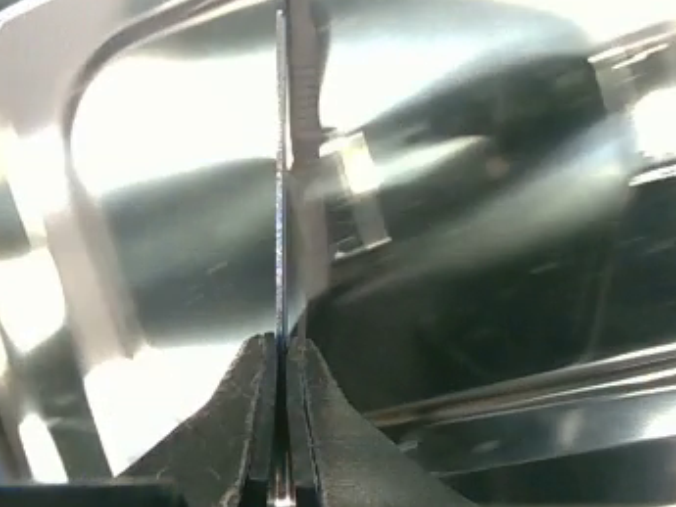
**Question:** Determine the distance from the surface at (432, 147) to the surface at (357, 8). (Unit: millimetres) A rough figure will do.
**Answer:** 28 mm

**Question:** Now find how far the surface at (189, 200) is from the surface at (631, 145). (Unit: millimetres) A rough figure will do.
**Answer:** 84 mm

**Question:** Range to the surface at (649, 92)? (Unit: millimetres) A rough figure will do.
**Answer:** 132 mm

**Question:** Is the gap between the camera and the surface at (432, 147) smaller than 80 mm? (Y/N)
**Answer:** N

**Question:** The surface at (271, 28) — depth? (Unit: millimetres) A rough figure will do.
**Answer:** 144 mm

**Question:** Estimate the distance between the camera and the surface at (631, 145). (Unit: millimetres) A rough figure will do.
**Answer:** 134 mm

